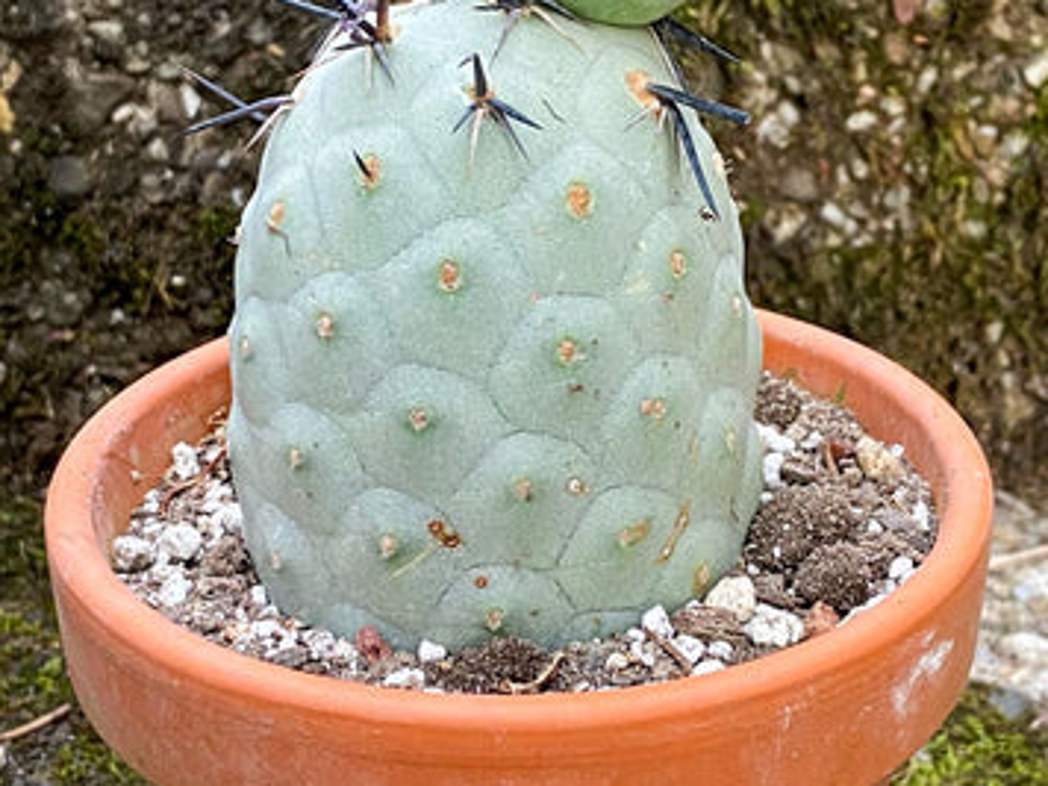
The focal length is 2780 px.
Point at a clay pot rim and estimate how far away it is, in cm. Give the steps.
Position in the image: (516, 710)
Edges: (75, 587), (984, 551)
Size in pixels = √((984 − 75)² + (587 − 551)²) = 910 px
Actual size ≈ 8.9 cm
Depth = focal length × actual size ÷ size in pixels = 2780 × 8.9 ÷ 910 = 27.2 cm
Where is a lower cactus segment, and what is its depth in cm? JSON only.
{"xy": [490, 334], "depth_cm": 26.6}
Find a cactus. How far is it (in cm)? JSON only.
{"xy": [537, 63], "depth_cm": 27.0}
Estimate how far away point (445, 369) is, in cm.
26.7
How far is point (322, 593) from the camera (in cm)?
28.0
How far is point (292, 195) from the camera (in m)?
0.273
